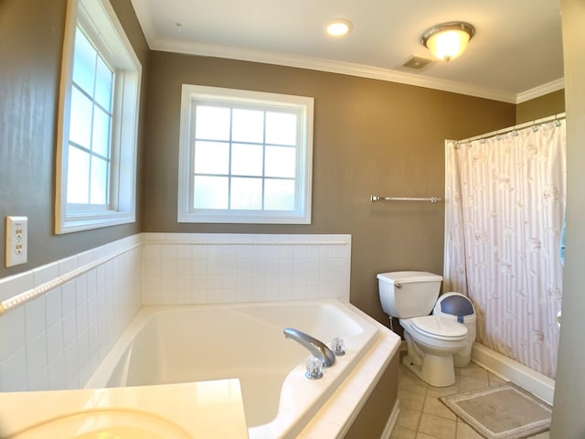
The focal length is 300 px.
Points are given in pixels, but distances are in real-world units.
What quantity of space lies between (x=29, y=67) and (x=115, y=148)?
3.33ft

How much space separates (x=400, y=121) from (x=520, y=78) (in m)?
1.02

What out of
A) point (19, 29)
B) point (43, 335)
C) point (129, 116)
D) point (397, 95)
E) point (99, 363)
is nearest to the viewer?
point (19, 29)

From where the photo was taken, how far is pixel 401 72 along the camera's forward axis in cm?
249

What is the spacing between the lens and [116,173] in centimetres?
177

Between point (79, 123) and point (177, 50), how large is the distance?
1100 millimetres

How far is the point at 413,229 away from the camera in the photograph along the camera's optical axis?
8.60 feet

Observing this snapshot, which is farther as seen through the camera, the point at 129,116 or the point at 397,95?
the point at 397,95

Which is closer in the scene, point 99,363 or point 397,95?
point 99,363

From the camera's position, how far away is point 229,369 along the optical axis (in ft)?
6.56

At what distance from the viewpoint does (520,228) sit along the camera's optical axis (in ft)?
7.07

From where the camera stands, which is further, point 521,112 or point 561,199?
point 521,112

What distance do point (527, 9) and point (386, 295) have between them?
200 centimetres

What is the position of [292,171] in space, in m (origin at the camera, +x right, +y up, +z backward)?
(0.00, 0.39, -2.44)

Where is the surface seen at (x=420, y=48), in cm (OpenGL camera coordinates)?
(89, 120, -211)

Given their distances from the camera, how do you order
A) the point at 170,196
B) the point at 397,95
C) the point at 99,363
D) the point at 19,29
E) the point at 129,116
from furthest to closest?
the point at 397,95 → the point at 170,196 → the point at 129,116 → the point at 99,363 → the point at 19,29

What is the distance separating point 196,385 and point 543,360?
240 cm

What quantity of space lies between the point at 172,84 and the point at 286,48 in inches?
33.6

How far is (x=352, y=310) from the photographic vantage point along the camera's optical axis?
216cm

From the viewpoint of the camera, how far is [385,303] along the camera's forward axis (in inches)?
95.0

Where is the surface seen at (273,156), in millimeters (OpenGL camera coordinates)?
(-150, 501, -2412)

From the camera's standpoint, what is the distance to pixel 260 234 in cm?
229

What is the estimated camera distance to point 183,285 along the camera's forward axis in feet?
7.16
